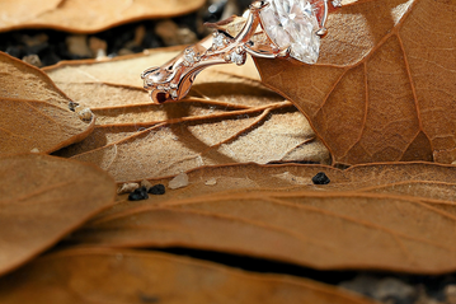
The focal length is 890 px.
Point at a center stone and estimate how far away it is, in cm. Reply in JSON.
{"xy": [288, 19], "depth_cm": 7.4}
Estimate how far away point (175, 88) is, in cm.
7.4
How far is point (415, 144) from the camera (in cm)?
7.0
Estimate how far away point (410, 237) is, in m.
0.06
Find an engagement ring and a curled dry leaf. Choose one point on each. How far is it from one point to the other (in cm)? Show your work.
Engagement ring: at (268, 28), depth: about 7.2 cm
Curled dry leaf: at (184, 122), depth: about 7.4 cm
Gap across the image: about 1.0 cm
Depth gap = 7.4 - 7.2 = 0.2 cm
Distance = sqrt(gap across the image^2 + depth gap^2) = sqrt(1.0^2 + 0.2^2) = 1.0 cm
